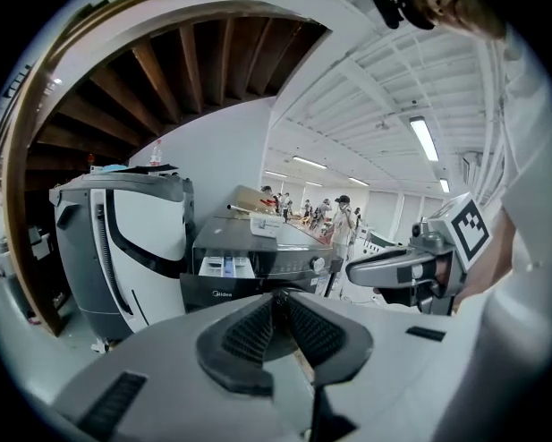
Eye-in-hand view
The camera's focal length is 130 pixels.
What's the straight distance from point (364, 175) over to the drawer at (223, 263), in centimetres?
Approximately 537.0 centimetres.
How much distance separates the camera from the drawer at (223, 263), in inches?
Approximately 16.6 inches.
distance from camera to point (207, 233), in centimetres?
Approximately 52.8 centimetres.
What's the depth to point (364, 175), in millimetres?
Approximately 4222 millimetres.
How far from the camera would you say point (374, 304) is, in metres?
Approximately 1.652 metres.
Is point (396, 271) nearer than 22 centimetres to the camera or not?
Yes.
